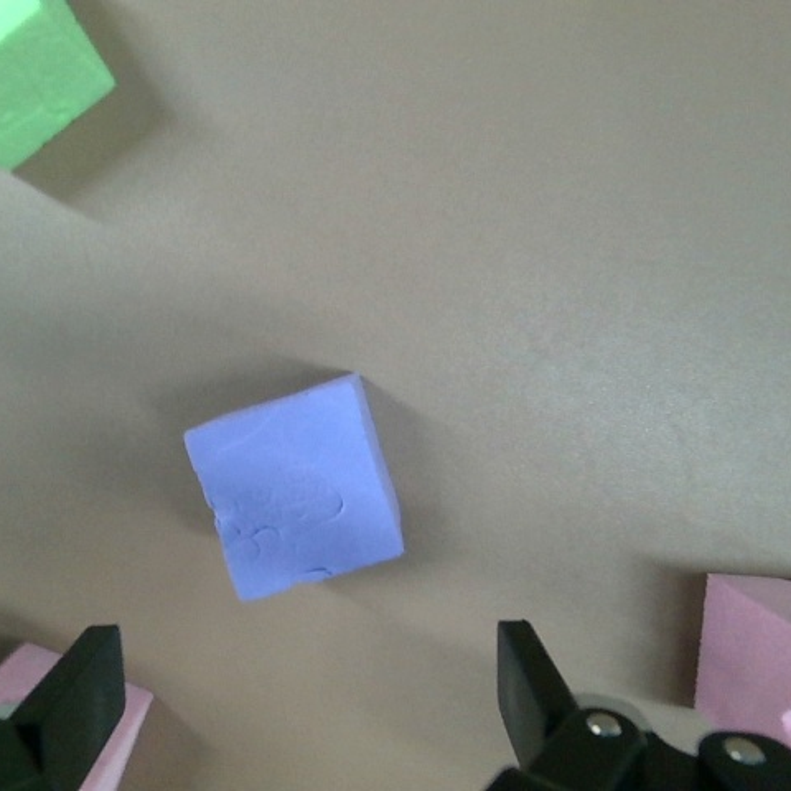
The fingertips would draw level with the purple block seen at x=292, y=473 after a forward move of 0.05 m.
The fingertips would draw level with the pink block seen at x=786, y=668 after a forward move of 0.04 m.
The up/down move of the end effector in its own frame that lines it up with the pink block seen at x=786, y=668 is 0.03 m down.
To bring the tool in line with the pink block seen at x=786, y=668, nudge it right.
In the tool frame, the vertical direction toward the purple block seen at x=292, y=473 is up.
